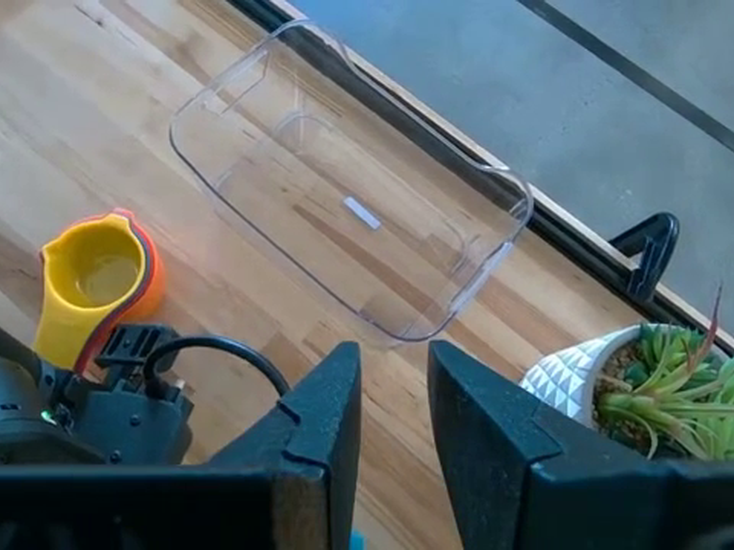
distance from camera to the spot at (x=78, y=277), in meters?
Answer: 0.391 m.
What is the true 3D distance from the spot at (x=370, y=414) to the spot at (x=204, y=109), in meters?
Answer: 0.337 m.
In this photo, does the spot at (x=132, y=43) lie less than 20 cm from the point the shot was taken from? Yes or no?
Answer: No.
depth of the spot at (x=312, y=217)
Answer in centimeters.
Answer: 47.2 cm.
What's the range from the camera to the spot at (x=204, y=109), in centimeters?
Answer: 49.1 cm.
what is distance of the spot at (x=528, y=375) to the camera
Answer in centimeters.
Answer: 44.0 cm.
